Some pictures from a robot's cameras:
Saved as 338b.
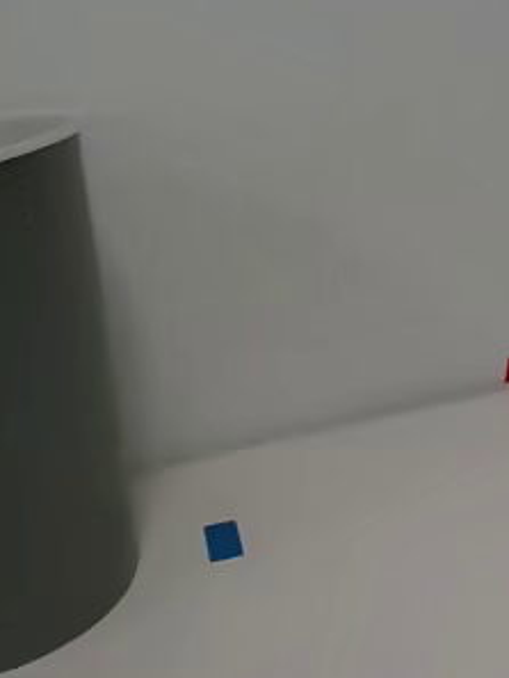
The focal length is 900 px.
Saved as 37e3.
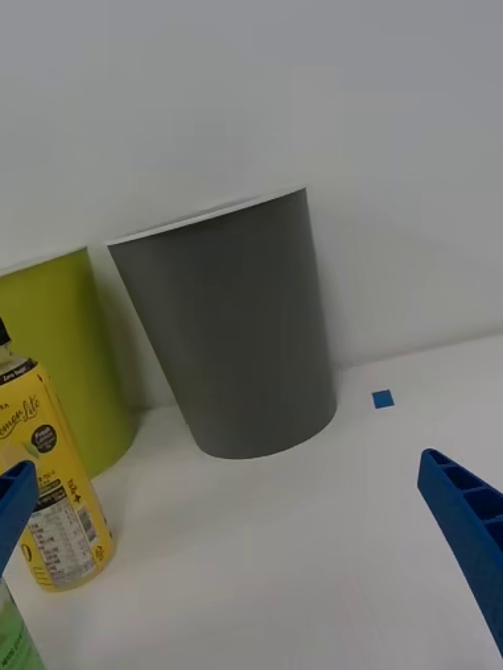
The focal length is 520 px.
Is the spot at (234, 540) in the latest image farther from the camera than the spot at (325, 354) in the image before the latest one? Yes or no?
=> No.
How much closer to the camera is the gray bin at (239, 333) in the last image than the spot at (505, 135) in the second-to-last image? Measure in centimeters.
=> 11.3 centimeters.
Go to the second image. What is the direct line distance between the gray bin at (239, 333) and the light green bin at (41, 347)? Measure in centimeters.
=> 19.0 centimeters.
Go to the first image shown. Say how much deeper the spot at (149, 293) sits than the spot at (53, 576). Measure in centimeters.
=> 14.2 centimeters.
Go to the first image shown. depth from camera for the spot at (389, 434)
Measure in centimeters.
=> 58.3 centimeters.
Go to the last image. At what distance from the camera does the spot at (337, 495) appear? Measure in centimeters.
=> 41.0 centimeters.
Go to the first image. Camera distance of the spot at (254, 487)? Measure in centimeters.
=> 54.2 centimeters.
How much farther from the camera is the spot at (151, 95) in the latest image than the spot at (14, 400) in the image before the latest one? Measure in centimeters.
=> 18.1 centimeters.
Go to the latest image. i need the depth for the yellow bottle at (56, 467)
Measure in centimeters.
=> 36.1 centimeters.
